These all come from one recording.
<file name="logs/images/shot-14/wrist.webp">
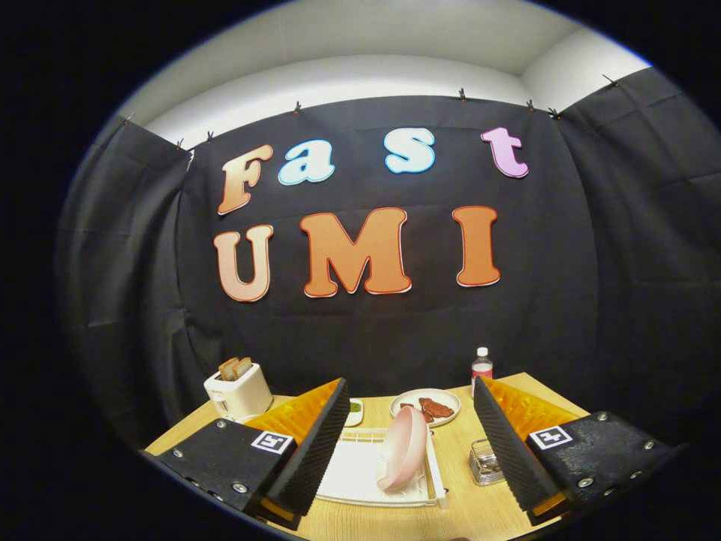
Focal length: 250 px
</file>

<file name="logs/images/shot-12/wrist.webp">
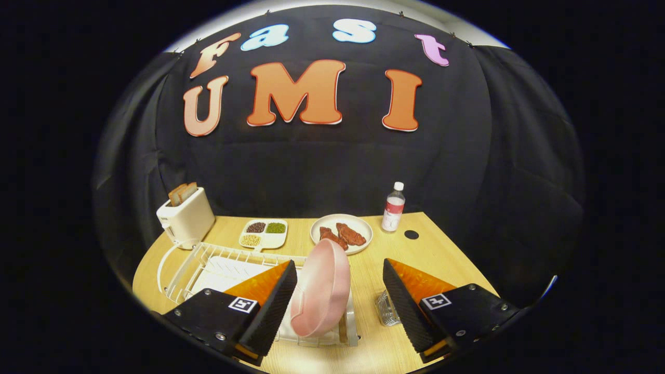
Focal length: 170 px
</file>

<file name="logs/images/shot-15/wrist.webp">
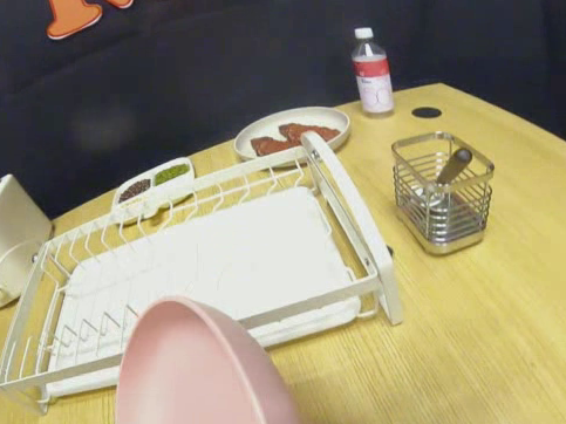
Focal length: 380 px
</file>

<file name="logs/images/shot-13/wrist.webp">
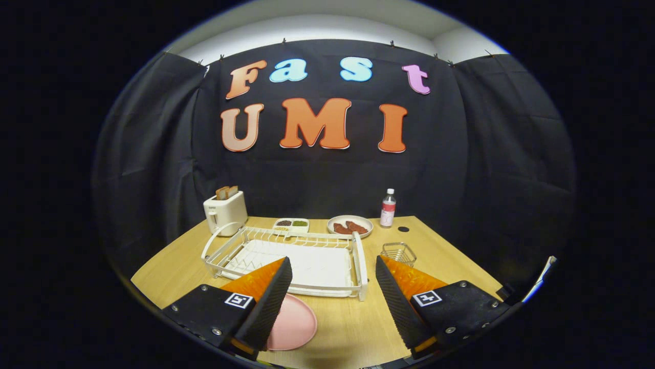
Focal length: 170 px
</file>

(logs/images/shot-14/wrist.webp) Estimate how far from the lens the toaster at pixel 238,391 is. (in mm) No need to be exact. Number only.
487
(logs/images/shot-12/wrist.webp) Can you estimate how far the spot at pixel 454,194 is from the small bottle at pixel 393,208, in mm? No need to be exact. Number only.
432
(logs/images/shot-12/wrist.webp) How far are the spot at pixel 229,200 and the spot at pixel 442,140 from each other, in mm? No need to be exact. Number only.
965
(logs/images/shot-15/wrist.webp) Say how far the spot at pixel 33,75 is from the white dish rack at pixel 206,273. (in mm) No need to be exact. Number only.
603
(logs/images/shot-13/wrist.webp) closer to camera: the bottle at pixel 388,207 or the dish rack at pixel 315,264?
dish rack
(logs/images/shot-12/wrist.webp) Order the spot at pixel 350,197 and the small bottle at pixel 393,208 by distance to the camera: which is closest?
small bottle at pixel 393,208
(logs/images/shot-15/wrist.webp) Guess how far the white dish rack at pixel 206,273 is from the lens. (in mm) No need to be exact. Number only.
406
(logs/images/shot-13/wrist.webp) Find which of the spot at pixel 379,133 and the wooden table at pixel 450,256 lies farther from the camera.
spot at pixel 379,133
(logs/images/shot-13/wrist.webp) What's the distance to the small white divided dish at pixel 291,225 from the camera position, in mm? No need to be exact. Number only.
684
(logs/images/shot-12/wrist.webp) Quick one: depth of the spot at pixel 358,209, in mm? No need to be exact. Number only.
695
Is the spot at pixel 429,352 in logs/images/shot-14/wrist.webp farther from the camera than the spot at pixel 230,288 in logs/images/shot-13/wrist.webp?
yes
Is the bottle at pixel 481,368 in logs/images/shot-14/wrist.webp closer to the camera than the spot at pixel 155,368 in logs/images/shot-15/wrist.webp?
no
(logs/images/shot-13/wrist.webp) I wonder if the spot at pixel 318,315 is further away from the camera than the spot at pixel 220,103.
no
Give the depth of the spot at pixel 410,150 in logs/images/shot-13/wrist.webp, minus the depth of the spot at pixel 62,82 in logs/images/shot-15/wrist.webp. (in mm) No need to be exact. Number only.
164
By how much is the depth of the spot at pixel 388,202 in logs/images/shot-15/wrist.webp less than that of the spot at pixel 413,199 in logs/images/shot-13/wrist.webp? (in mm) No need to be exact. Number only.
416
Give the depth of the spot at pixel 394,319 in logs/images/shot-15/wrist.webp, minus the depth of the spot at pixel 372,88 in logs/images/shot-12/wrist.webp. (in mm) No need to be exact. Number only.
-198
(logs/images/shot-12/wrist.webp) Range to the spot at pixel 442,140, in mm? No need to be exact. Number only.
580
